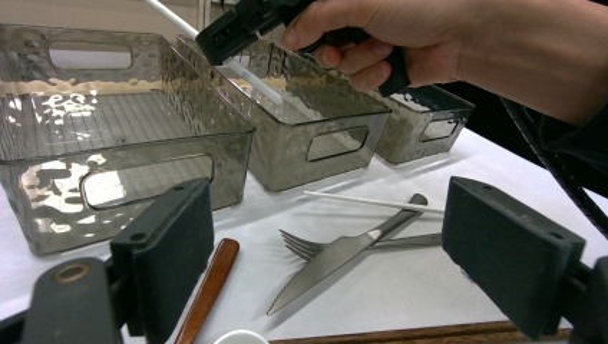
does the point at <43, 205> exceed 10 centimeters in distance from the camera
Reply YES or NO.

YES

Between the point at <420, 65> and the point at <225, 192>, which is further from where the shot was taken?

The point at <225, 192>, I'd say.

Tell me how far into the scene the point at <59, 212> sits, measured from the camera. I need it in cm.

Approximately 18.7 centimeters.

Please tell me the depth of the point at <210, 277> as seen from the camera. I need it in cm.

Looks like 20.8 centimeters.

depth from camera for the point at <304, 308>
I need it in cm.

21.2 centimeters from the camera.

the depth at the point at <159, 42>? I need it in cm.

39.7 centimeters, roughly.

how far between the point at <420, 65> and the point at <225, 192>
I need it in cm.

~17.6 centimeters

